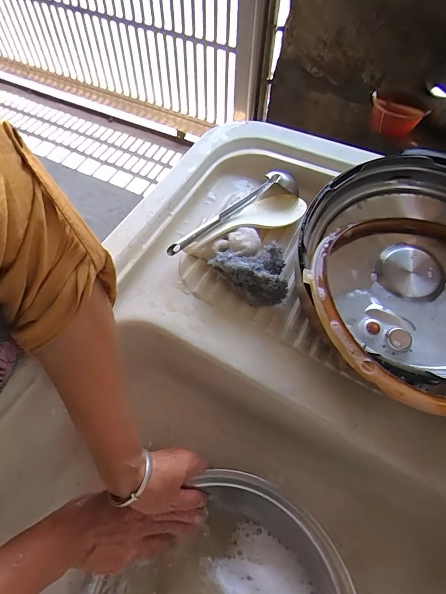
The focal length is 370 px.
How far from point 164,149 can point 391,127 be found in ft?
3.541

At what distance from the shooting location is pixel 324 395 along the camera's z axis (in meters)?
0.395

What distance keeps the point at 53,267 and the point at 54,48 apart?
1.964 meters

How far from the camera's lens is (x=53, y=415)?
1.242 ft

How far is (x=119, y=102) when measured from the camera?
1.829 metres

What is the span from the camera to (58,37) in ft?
5.574

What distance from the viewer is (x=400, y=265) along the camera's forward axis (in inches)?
16.90

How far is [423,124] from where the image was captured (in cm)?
108.3

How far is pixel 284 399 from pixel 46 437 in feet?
0.831

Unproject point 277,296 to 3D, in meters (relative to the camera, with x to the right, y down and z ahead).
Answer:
(0.062, -0.001, 0.415)

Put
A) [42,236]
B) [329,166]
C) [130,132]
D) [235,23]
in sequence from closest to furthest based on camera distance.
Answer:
1. [42,236]
2. [329,166]
3. [235,23]
4. [130,132]

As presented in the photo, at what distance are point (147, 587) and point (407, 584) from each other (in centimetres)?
27.6

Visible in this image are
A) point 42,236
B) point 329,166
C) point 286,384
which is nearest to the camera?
point 42,236

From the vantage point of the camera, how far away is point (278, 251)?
419 mm

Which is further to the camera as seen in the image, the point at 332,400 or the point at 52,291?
the point at 332,400

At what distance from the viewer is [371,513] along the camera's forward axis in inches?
16.34

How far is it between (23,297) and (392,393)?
306 millimetres

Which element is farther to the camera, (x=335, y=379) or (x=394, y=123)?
(x=394, y=123)

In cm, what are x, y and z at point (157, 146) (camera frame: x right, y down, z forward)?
(-32.6, -74.8, 182.0)

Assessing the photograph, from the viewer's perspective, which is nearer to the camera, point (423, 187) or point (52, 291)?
point (52, 291)

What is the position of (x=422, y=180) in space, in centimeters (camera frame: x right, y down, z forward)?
(24.8, -14.5, 45.6)

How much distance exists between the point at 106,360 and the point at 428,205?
427 millimetres

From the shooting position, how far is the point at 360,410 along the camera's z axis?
389 mm
